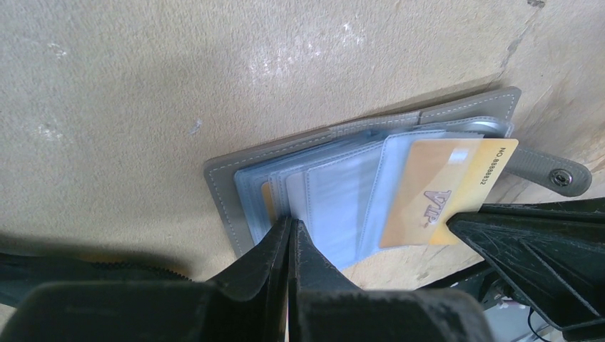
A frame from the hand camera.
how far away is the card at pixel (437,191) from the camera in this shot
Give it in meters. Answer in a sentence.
The distance from the camera to the card at pixel (437,191) is 0.166 meters.
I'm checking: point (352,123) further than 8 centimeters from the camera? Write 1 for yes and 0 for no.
1
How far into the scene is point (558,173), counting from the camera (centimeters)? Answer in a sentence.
The distance between the lens and point (558,173) is 16.5 centimeters.
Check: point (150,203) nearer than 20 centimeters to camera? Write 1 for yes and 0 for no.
1
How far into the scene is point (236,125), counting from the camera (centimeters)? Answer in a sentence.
Along the camera's viewing axis, point (236,125) is 12.2 centimeters out.
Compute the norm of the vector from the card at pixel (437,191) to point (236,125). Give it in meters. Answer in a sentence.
From the card at pixel (437,191) to point (236,125) it is 0.112 meters.
